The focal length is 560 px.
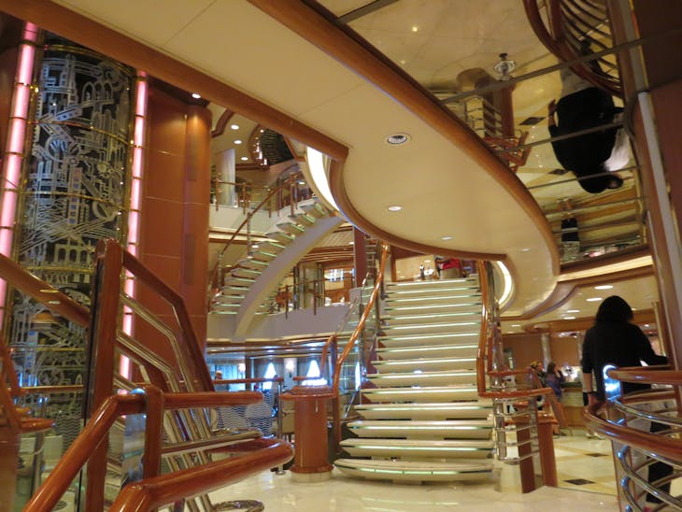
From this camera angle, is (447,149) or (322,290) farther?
(322,290)

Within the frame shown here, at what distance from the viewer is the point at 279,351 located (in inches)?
655

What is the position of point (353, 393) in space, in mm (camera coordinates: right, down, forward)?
(158, 1728, 7023)

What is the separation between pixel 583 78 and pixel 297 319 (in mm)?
9923

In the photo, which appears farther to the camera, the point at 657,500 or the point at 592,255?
the point at 592,255

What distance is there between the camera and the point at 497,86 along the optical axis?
303cm

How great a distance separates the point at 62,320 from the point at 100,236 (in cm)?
113

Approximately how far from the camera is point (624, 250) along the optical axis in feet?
28.9

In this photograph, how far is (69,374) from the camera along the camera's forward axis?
245 inches

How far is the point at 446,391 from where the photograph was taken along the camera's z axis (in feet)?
21.6

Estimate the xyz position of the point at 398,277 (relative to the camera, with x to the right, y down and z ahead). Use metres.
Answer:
(2.02, 0.77, 19.70)

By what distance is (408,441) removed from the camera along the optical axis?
5.97m

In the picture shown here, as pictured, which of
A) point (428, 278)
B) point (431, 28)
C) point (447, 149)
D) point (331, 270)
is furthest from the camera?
point (331, 270)

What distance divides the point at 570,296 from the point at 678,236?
885cm

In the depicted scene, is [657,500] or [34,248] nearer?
[657,500]

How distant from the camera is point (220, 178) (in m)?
18.3

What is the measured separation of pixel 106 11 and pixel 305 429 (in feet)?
14.6

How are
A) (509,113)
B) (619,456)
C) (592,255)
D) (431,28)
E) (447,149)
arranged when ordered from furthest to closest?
(592,255), (509,113), (431,28), (447,149), (619,456)

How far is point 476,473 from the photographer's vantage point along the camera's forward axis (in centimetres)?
514

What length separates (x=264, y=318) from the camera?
13.9 metres

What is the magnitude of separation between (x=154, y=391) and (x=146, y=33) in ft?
5.92

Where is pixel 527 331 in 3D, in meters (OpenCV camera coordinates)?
(6.15, 2.48, 18.50)

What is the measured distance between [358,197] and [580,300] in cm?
884
